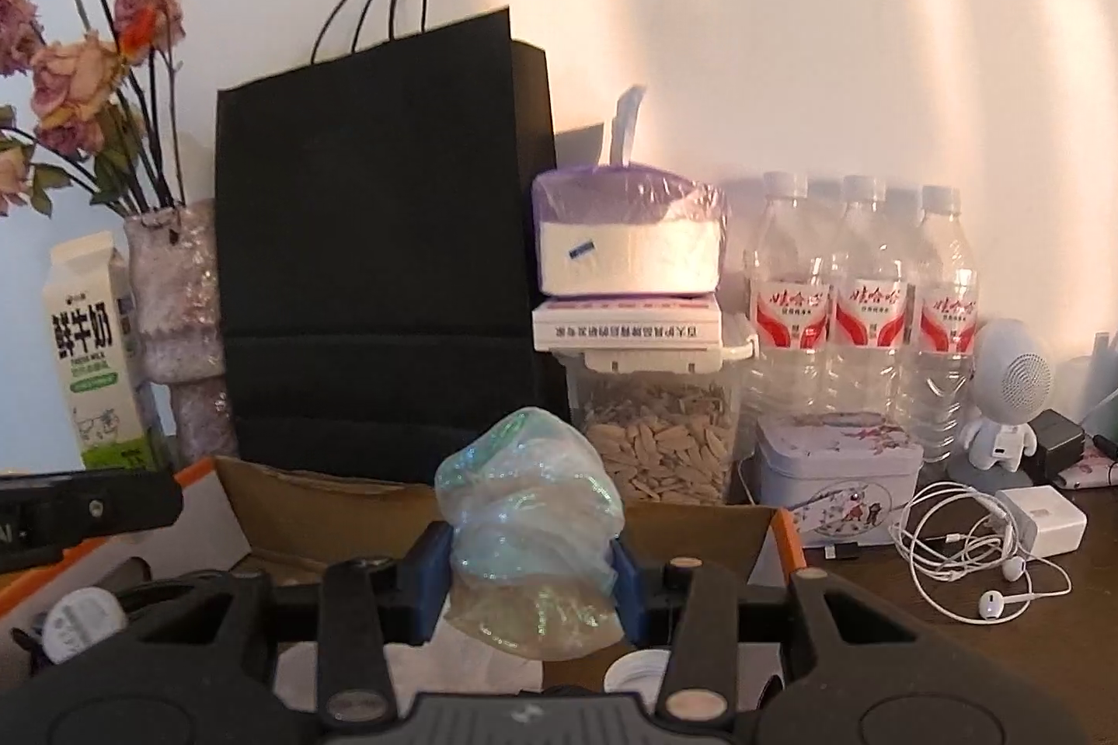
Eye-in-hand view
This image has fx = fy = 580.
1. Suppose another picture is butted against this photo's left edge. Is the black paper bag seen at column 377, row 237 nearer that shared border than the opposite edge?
Yes
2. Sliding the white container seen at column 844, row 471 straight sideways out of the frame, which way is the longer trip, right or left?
Left
